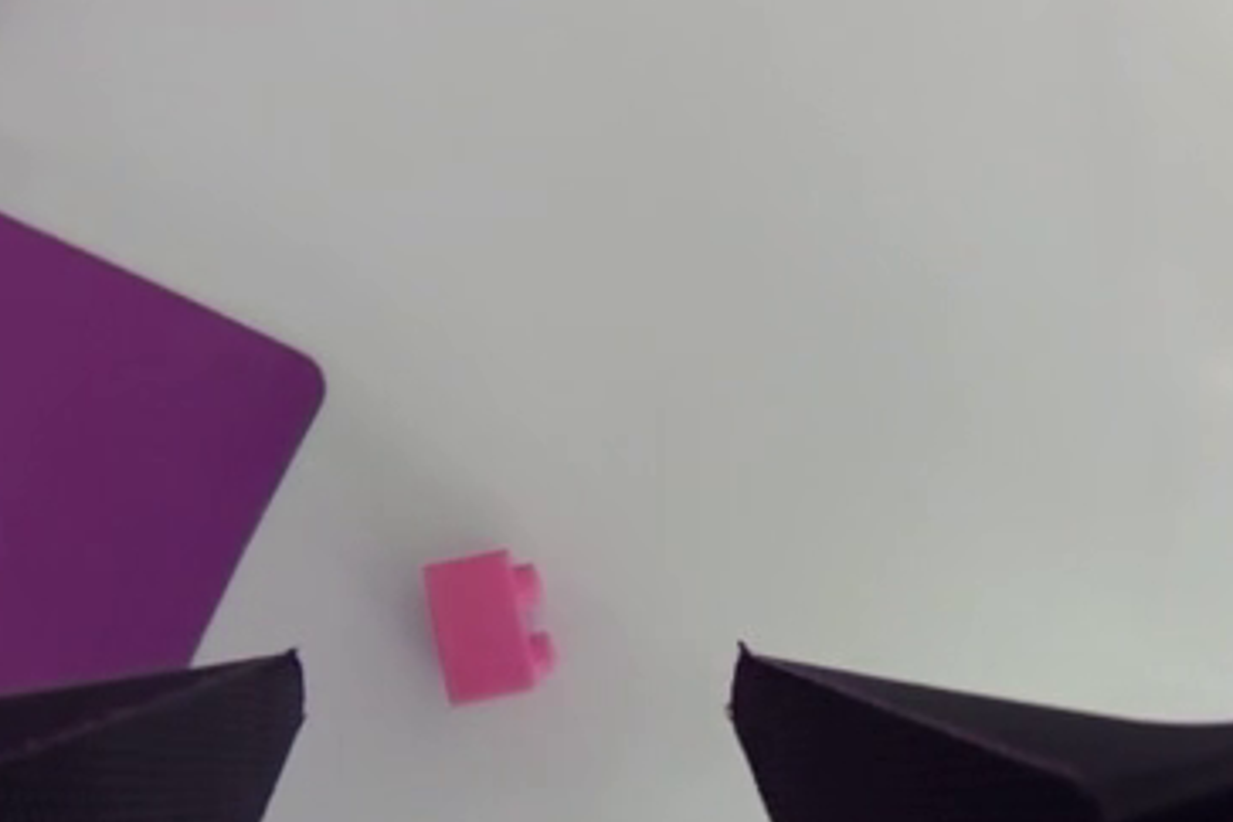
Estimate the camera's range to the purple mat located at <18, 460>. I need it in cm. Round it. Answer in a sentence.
The z-distance from the camera to the purple mat located at <18, 460> is 22 cm.
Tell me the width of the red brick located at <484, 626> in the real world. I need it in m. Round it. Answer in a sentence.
The span of the red brick located at <484, 626> from edge to edge is 0.02 m.
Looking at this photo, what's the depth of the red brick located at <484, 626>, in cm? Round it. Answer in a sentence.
The distance between the lens and the red brick located at <484, 626> is 17 cm.
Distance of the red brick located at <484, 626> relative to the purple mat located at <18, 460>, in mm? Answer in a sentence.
A straight line from the purple mat located at <18, 460> to the red brick located at <484, 626> would be 170 mm long.
